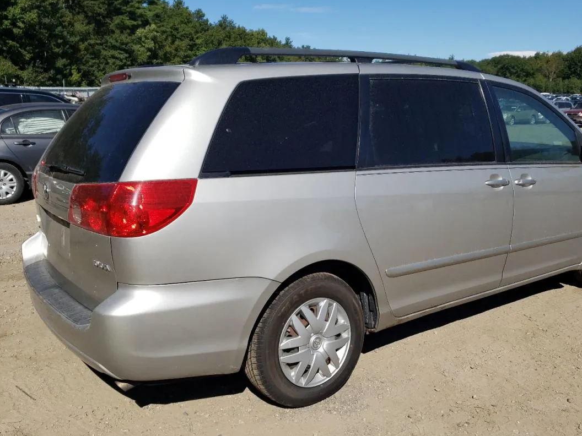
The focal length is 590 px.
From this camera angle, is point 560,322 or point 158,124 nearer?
point 158,124

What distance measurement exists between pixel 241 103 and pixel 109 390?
1866 mm

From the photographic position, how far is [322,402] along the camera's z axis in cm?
339

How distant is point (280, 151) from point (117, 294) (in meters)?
1.07

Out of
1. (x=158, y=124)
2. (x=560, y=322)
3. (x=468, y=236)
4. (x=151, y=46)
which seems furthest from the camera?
(x=151, y=46)

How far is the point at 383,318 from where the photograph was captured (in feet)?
11.6

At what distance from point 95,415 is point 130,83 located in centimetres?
184

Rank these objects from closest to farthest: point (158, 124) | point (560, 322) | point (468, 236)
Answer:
point (158, 124) → point (468, 236) → point (560, 322)

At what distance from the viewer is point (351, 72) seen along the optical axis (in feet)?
11.3

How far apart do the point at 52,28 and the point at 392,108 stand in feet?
171

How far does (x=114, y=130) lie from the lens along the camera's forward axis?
3.04 metres

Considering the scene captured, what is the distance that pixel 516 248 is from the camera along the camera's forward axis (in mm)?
4129

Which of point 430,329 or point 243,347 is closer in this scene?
point 243,347

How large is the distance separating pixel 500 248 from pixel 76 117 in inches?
114

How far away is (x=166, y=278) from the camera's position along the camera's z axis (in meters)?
2.72

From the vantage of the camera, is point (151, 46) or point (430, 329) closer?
point (430, 329)

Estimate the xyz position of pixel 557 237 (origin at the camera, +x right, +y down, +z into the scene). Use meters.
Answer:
(2.03, 0.15, 4.42)

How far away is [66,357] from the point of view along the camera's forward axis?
152 inches

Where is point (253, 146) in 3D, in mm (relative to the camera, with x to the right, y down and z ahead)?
(-187, -361, 2980)

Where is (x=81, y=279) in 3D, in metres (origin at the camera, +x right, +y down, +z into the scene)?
(-1.06, 0.31, 3.02)

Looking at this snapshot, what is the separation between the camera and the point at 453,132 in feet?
12.5

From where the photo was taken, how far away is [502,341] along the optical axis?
4159 mm

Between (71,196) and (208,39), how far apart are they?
7987cm
